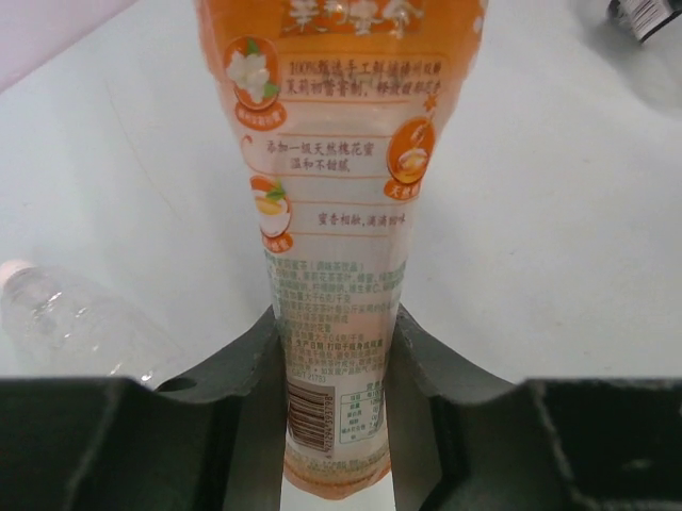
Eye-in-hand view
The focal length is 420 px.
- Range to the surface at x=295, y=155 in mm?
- 84 mm
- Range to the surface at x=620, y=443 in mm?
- 31 mm
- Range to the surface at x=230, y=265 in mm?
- 322 mm
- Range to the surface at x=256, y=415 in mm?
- 81 mm
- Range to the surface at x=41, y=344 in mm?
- 342 mm
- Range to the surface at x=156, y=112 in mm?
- 416 mm
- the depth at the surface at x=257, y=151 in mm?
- 86 mm
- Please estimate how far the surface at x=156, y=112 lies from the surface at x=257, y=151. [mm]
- 392 mm
